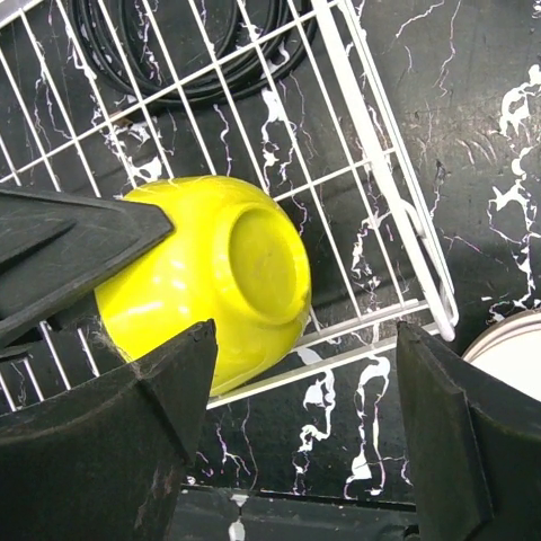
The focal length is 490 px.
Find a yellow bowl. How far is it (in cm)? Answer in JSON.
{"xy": [225, 273], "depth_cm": 20.0}
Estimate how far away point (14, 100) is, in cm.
35.9
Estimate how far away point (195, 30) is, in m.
0.32
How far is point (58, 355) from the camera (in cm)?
38.7
